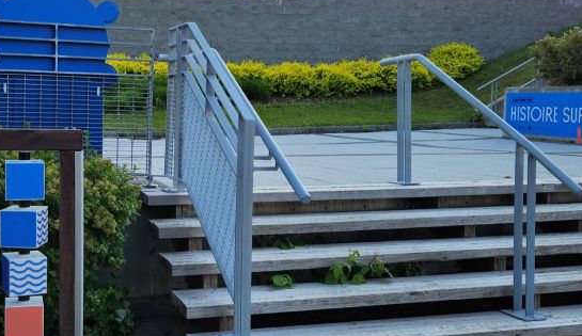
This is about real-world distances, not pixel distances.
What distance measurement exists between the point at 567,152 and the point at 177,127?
6.74 metres

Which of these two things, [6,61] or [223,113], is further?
[6,61]

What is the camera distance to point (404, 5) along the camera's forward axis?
19.7m

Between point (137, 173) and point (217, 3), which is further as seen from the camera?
point (217, 3)

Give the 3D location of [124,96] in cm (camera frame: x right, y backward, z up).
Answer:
(-135, -555, 58)

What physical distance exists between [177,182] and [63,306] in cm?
182

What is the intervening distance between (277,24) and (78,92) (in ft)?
45.8

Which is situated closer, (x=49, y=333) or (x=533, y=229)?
(x=49, y=333)

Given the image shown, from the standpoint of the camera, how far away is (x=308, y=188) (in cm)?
499

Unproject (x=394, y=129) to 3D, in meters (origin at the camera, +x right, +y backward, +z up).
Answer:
(1.92, -13.42, 0.72)

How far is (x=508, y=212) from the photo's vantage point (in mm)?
5194

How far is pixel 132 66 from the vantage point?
45.4 feet

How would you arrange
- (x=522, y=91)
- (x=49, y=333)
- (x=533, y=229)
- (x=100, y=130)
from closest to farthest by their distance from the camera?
(x=49, y=333)
(x=533, y=229)
(x=100, y=130)
(x=522, y=91)

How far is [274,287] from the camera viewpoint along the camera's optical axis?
4.22 meters

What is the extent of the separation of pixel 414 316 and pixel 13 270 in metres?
2.58

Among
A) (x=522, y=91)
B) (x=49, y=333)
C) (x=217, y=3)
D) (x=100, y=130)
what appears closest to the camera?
(x=49, y=333)

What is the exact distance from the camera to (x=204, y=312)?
3.78 metres

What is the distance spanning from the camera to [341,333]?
391cm

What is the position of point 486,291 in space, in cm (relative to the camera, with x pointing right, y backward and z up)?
(119, -449, -76)

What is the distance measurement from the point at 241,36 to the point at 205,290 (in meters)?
14.9

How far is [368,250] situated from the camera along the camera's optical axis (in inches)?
181

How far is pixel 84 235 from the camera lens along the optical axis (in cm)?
377

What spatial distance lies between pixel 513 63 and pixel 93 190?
17.4 m
